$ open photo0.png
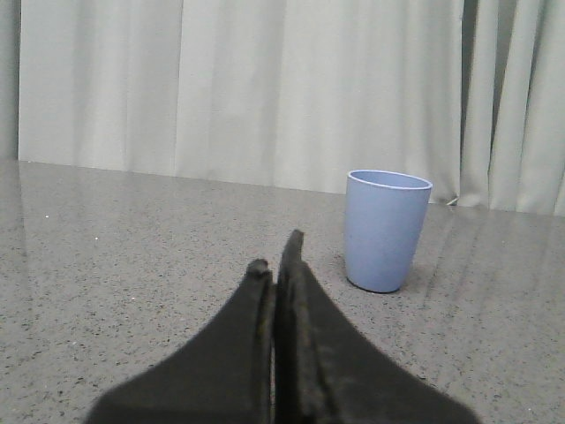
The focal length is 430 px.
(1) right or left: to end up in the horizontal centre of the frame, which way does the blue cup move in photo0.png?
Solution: Left.
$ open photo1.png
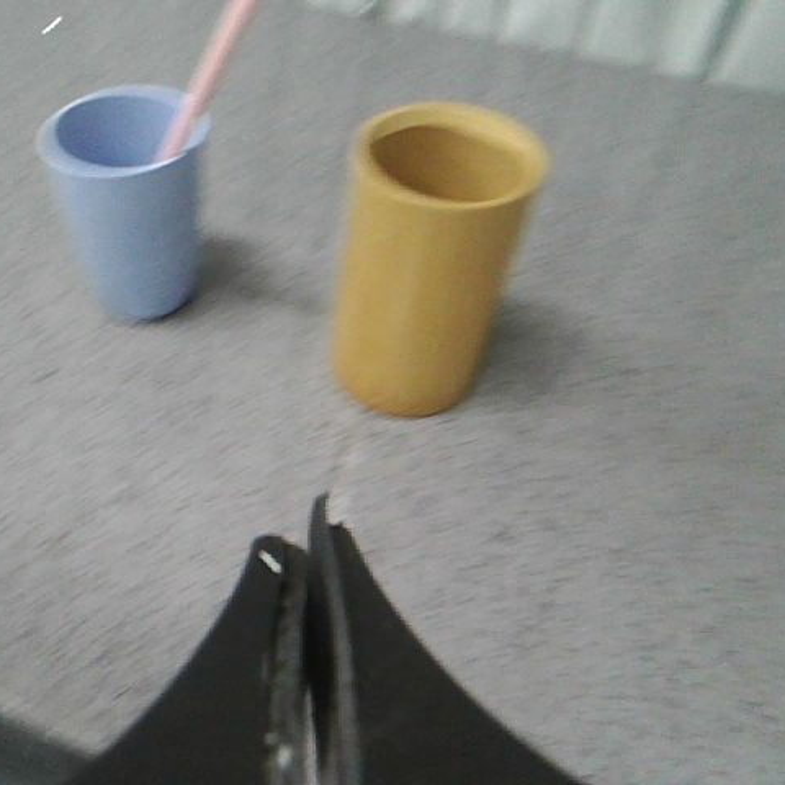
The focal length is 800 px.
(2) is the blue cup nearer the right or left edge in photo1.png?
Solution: Left.
